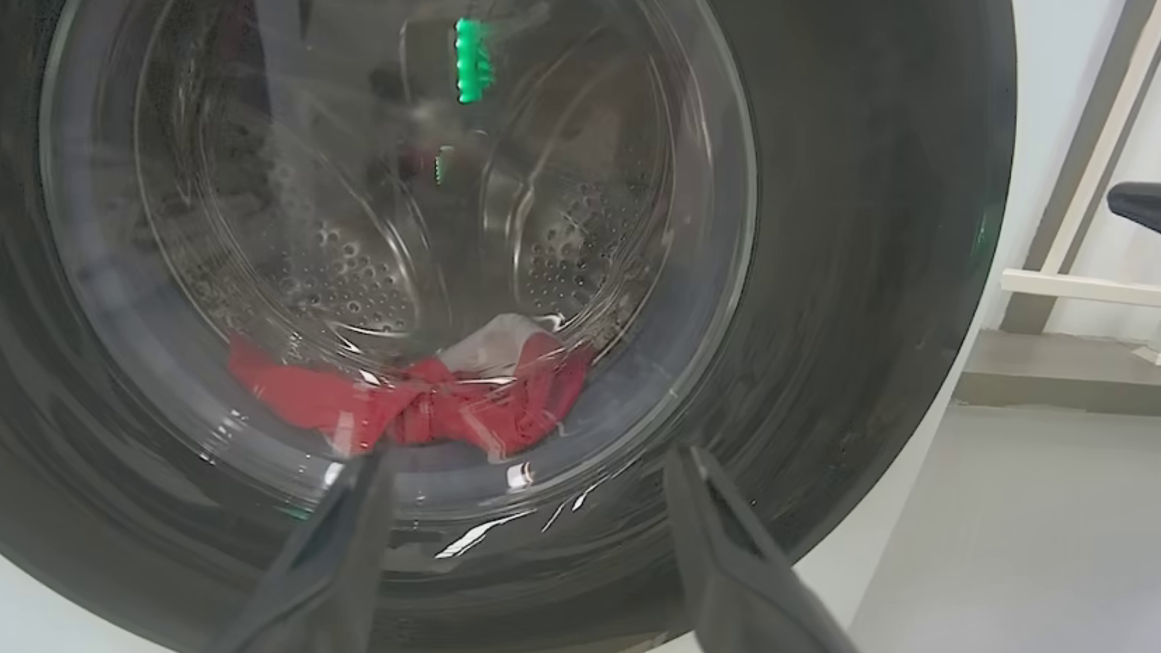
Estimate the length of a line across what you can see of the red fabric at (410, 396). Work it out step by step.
Real size ≈ 18.5 cm
Endpoints: (260, 398), (577, 395)
Apparent size = √((577 - 260)² + (398 - 395)²) = 317 px
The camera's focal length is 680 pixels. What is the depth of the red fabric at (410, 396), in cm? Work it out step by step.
Distance = focal length · real size / apparent size = 680 · 18.5 / 317 = 39.7 cm
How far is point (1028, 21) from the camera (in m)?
0.29
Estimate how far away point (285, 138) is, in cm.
33.0
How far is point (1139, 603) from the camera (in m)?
0.89
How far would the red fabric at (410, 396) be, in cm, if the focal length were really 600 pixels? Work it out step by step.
Distance = focal length · real size / apparent size = 600 · 18.5 / 317 = 35.0 cm
